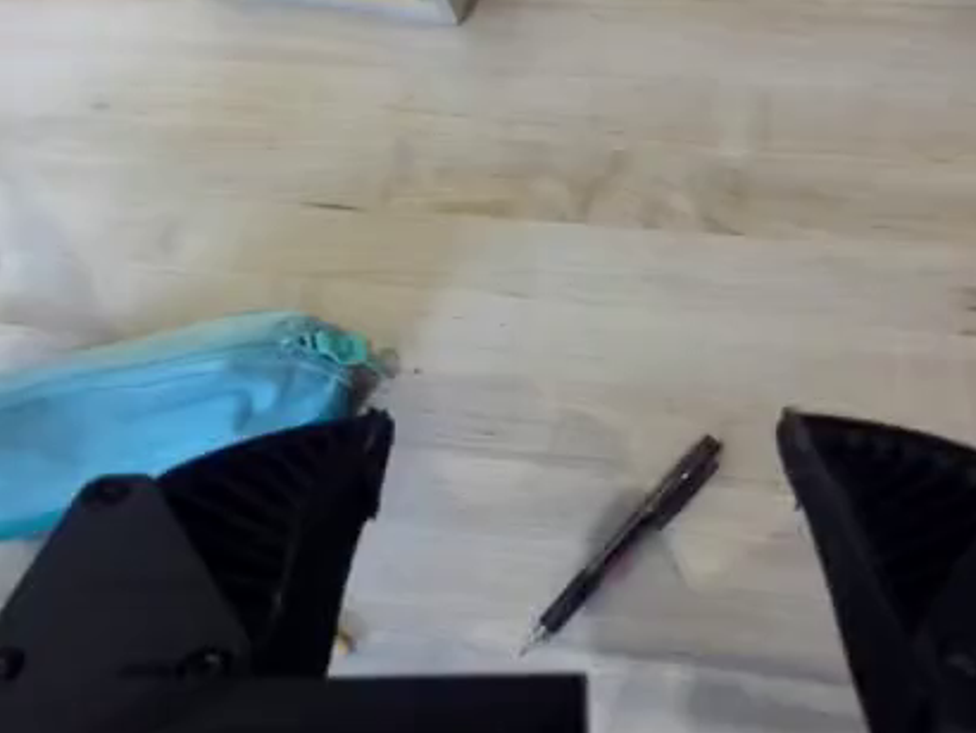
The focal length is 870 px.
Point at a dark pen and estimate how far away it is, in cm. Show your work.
Pixel: (696, 465)
Opposite edges: (523, 652), (720, 442)
Size in the image = sqrt((720 - 523)^2 + (652 - 442)^2) = 288 px
Real size ≈ 14.8 cm
Depth = focal length * real size / size in the image = 870 * 14.8 / 288 = 44.7 cm
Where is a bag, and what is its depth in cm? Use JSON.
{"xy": [151, 401], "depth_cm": 43.0}
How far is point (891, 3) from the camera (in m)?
0.502
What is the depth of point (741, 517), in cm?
44.5
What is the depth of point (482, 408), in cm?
47.7
